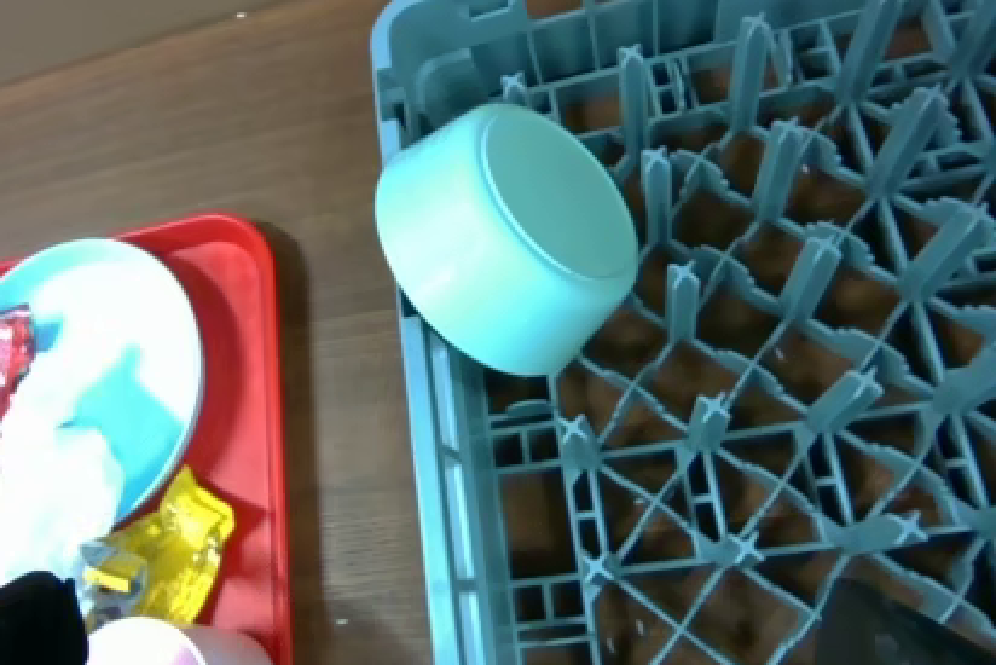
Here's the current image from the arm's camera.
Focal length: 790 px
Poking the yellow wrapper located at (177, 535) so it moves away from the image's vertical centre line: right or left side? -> right
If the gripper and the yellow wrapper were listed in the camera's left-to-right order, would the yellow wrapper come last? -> no
